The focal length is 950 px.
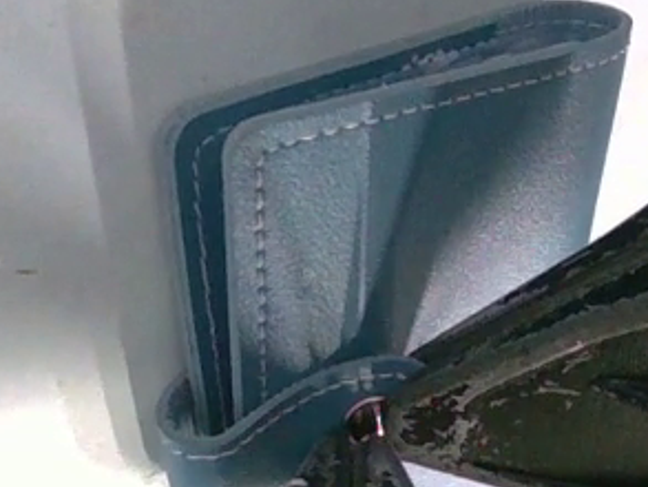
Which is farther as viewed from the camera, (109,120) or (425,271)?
(425,271)

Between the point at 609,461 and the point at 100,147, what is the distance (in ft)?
0.265

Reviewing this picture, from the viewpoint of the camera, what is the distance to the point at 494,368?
128mm

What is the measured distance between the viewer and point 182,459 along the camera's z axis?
0.133 metres

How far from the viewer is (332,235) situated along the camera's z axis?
0.425ft

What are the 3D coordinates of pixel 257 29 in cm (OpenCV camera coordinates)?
(-0.8, -2.7, 12.5)

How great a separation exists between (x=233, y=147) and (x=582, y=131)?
6.0 centimetres

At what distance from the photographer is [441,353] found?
0.138 metres

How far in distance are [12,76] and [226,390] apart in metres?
0.052

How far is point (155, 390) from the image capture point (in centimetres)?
14.0

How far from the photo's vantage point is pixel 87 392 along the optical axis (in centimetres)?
13.2

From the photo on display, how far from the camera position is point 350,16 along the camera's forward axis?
0.133m

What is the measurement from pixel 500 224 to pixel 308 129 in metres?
0.042

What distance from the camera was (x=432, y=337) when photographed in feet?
0.492

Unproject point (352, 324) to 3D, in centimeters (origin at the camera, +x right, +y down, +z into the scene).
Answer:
(0.4, 1.2, 13.8)

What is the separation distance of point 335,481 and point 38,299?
44 mm

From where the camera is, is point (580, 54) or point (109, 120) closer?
point (109, 120)

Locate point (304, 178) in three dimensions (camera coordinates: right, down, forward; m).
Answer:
(-0.002, -0.008, 0.123)

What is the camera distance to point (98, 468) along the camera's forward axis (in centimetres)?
14.0
